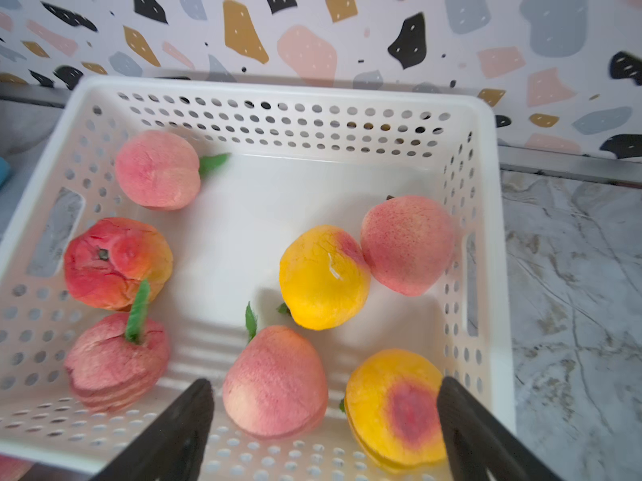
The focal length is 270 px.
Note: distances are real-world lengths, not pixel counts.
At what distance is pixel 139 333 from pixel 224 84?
0.640 feet

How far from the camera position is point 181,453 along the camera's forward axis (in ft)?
0.260

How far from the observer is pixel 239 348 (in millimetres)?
239

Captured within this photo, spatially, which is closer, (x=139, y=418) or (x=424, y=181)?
(x=139, y=418)

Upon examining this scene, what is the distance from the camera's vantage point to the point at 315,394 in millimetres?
174

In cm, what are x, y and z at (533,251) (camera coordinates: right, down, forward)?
(19.5, 0.9, 24.4)

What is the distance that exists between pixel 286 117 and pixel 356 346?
0.194 metres

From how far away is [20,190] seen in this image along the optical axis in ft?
1.011

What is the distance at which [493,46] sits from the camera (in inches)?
8.24

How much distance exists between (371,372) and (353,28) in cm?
24.8

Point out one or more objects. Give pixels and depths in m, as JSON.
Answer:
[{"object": "white perforated plastic basket", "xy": [279, 92], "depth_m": 0.216}]

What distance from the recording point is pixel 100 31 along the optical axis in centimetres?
27.7

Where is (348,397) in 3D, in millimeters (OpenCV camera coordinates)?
(19, 100, 185)

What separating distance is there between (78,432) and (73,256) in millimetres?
113

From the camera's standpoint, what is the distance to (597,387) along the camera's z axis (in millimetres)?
211

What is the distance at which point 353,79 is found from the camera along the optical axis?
26.4 cm

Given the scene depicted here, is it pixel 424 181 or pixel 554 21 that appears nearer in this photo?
pixel 554 21

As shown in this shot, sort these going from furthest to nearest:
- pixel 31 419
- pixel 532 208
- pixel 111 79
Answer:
pixel 532 208 → pixel 111 79 → pixel 31 419
